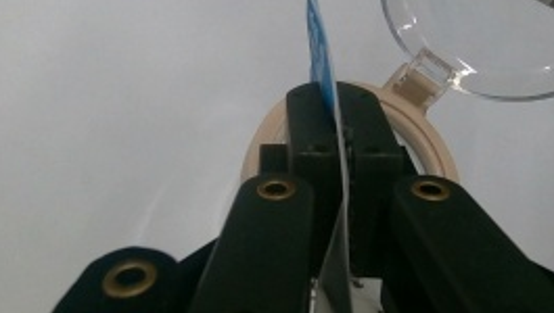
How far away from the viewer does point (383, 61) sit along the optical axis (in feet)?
0.986

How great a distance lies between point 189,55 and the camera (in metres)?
0.269

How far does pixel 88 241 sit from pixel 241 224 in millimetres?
175

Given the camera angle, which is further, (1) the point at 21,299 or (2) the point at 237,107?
(2) the point at 237,107

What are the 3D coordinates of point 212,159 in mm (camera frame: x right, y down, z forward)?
(-35, 1, 249)

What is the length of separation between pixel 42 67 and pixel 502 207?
281mm

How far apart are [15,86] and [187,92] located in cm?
8.8

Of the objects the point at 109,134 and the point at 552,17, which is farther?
the point at 109,134

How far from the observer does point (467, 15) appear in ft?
0.496

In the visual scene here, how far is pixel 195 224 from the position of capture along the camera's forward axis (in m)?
0.235

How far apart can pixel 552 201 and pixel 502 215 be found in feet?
0.139

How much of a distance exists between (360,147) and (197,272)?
41mm

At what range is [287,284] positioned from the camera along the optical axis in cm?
5.8

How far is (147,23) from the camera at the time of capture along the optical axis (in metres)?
0.270

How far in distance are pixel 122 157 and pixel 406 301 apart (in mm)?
195

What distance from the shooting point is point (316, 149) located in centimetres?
9.3

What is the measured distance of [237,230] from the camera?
0.069 m

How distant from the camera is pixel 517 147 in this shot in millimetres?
298

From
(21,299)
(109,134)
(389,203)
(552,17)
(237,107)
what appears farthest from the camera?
(237,107)

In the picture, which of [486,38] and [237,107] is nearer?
[486,38]

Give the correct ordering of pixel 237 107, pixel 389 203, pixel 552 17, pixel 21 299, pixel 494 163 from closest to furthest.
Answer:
pixel 389 203 < pixel 552 17 < pixel 21 299 < pixel 237 107 < pixel 494 163

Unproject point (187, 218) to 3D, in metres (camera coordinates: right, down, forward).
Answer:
(-0.046, 0.031, 0.235)

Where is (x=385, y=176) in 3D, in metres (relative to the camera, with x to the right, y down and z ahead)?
(0.022, 0.004, 0.090)
